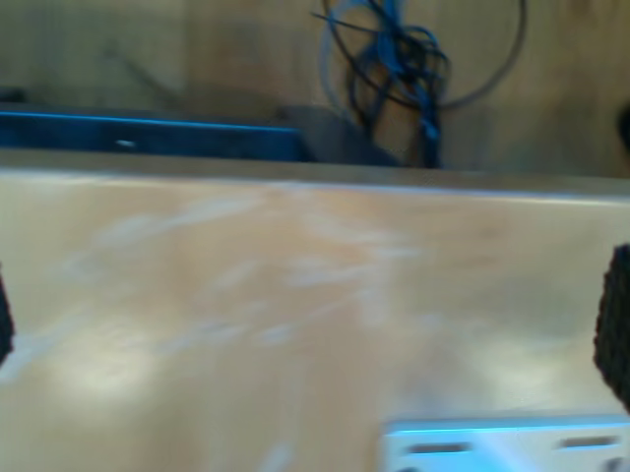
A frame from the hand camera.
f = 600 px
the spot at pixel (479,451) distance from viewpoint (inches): 11.4
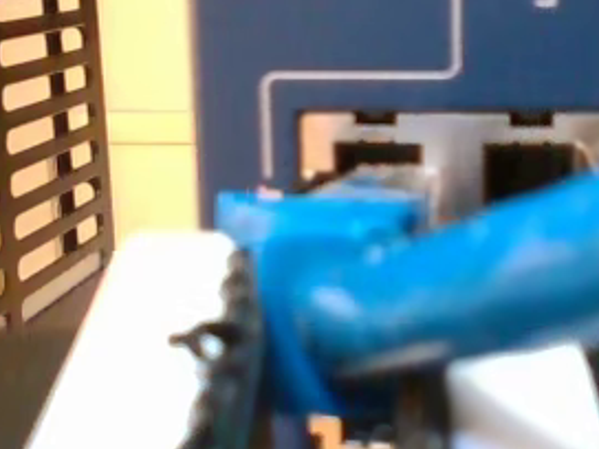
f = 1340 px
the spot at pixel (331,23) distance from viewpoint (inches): 4.4
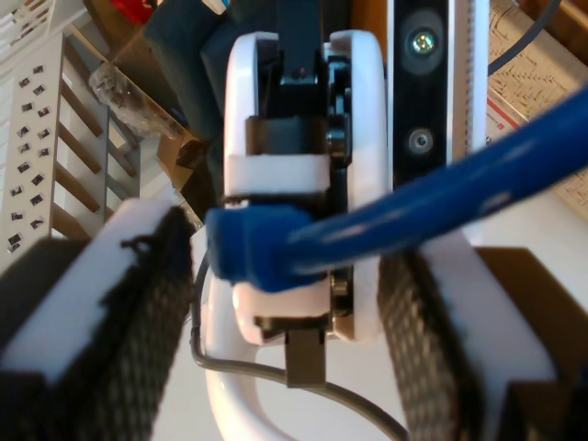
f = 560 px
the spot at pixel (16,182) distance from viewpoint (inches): 130.3
